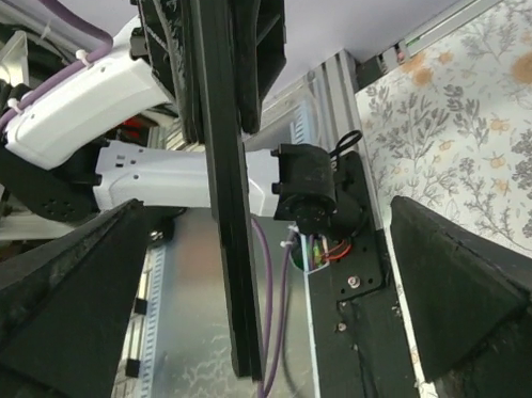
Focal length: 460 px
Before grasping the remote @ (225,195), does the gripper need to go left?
yes
